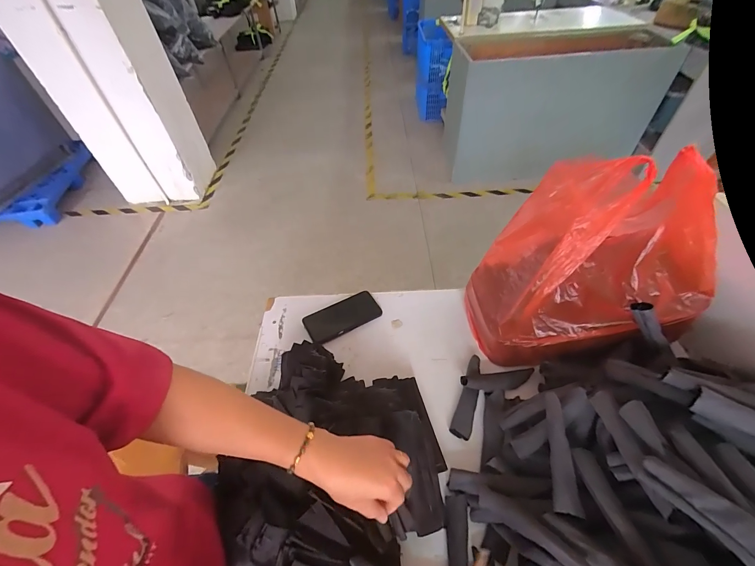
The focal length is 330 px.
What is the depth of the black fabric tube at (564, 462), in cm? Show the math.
Edges: (545, 392), (571, 515)
True size parallel to the image plane ≈ 17.4 cm
Apparent size = √((571 - 545)² + (515 - 392)²) = 126 px
Distance = focal length · true size / apparent size = 330 · 17.4 / 126 = 45.6 cm
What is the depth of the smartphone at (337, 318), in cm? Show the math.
Edges: (308, 333), (376, 301)
True size parallel to the image plane ≈ 16.8 cm
Apparent size = √((376 - 308)² + (333 - 301)²) = 75 px
Distance = focal length · true size / apparent size = 330 · 16.8 / 75 = 73.9 cm
